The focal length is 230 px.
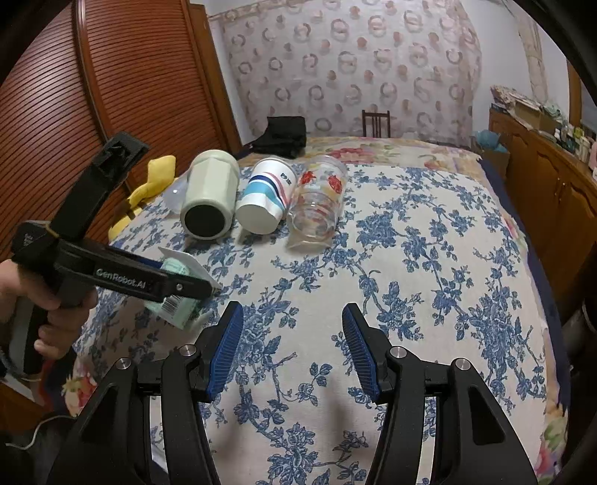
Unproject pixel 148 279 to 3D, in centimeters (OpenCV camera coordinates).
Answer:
(-9.3, 2.1, 12.6)

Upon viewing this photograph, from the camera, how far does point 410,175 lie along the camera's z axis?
1.073 feet

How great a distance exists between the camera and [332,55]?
4.560ft

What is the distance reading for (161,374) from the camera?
6.2cm

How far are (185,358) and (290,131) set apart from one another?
4.285ft

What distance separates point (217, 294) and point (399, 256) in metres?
0.190

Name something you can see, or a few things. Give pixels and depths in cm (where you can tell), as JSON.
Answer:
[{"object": "yellow plush toy", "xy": [153, 183], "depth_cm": 66.5}, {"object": "wooden chair", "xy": [376, 123], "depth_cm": 169.3}, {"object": "ring-patterned wallpapered wall", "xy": [358, 63]}, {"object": "louvred wooden door", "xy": [123, 82]}]

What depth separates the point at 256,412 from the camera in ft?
0.443

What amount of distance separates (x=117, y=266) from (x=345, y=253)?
0.667 ft

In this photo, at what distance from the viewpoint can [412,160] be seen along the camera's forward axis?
0.949 m

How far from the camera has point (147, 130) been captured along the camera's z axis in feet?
2.573

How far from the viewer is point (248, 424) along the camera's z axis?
0.420 feet

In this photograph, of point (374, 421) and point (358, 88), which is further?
point (358, 88)

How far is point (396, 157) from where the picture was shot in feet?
3.255

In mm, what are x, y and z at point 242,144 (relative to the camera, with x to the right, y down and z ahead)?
(-519, -1080, 2195)

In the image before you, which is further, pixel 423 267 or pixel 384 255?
pixel 384 255

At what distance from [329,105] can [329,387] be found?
2105 mm

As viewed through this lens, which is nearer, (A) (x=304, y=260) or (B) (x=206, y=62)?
(A) (x=304, y=260)
